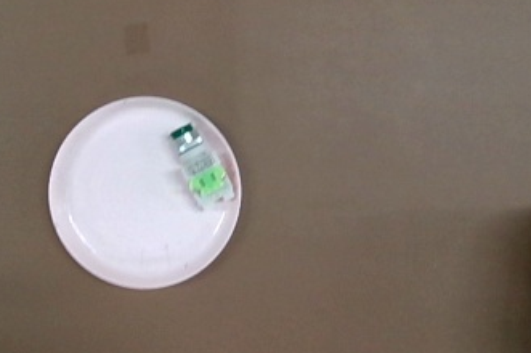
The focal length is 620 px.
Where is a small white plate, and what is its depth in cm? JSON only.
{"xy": [129, 222], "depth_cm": 61.6}
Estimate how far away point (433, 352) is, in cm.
64.0
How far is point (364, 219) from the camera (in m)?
0.633
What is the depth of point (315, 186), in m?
0.629
